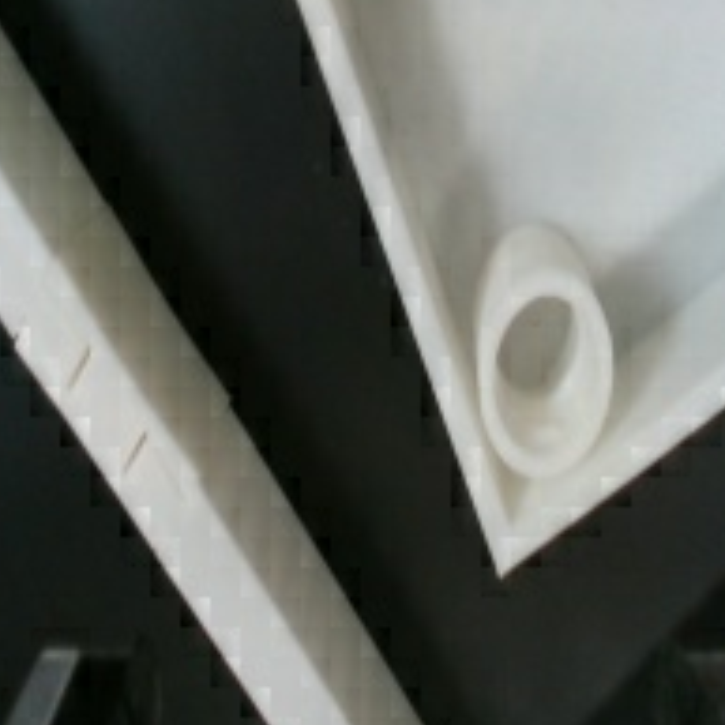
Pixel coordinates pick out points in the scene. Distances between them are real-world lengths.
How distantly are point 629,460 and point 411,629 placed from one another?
8.3cm

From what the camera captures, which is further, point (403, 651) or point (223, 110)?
point (403, 651)

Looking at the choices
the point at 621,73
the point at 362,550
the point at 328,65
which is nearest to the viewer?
the point at 328,65

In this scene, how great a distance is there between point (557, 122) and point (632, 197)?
0.079ft

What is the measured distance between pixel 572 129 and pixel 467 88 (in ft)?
0.09

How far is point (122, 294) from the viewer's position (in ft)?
0.56

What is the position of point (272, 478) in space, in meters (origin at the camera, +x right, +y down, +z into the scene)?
(-0.029, 0.021, 0.191)

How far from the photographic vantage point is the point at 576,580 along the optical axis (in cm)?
19.2

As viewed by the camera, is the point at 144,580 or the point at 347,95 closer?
the point at 347,95

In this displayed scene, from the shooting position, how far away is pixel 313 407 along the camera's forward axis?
0.19 meters

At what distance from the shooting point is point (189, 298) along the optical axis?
0.18 m

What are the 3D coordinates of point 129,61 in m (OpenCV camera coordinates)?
(-0.065, -0.047, 0.168)

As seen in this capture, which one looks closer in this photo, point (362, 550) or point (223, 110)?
point (223, 110)

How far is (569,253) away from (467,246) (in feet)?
0.09

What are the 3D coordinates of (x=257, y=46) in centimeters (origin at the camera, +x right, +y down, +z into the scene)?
(-2.9, -4.9, 16.4)

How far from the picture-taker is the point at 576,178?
0.532 feet

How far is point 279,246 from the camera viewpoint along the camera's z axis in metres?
0.18

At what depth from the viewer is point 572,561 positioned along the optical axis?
0.626 feet

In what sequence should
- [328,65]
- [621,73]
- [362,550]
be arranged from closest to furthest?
[328,65], [621,73], [362,550]

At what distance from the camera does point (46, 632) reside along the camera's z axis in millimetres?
217

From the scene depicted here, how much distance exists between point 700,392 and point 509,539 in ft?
0.16

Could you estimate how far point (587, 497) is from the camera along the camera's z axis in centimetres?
15.1

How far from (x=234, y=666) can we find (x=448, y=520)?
72mm
